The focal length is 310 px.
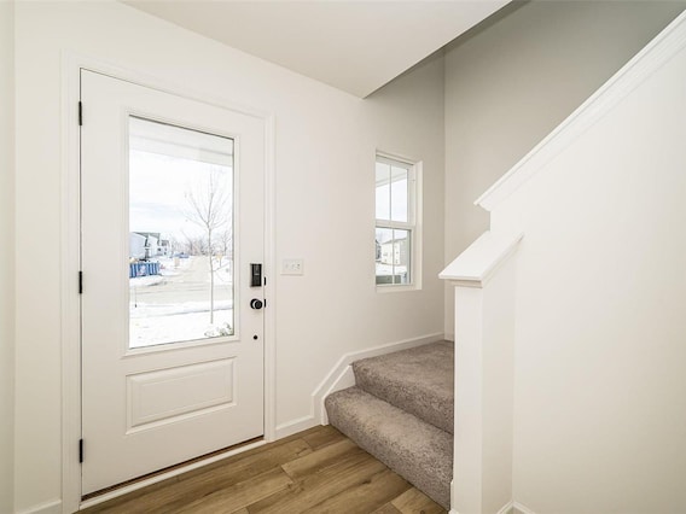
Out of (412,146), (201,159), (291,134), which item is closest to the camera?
(201,159)

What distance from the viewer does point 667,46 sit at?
1113mm

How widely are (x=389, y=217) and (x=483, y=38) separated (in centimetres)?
196

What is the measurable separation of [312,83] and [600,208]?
1.91m

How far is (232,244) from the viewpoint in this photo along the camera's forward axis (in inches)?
74.7

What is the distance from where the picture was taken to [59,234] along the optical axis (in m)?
1.38

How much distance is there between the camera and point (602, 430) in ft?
4.19

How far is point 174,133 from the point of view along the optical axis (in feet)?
5.62

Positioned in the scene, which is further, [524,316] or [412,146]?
[412,146]

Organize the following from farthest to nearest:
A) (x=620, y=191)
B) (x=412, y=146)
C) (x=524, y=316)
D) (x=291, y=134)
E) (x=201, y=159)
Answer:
1. (x=412, y=146)
2. (x=291, y=134)
3. (x=201, y=159)
4. (x=524, y=316)
5. (x=620, y=191)

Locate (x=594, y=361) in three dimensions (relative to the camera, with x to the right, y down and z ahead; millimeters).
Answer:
(1008, 421, 1287)

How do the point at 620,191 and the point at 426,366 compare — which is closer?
the point at 620,191

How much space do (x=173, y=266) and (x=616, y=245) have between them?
2.08 metres

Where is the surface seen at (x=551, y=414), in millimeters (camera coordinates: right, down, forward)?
(905, 690, 1388)

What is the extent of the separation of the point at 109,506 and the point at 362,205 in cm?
237

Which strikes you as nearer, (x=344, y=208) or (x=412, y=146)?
(x=344, y=208)

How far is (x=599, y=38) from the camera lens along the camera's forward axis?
2361 mm

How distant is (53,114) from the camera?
1.36m

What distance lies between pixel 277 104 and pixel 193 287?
52.4 inches

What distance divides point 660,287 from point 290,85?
2221 millimetres

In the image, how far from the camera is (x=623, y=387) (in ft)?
4.04

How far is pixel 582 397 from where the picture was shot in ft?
4.31

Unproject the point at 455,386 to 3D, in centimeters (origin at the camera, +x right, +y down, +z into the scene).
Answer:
(50, 59, 141)
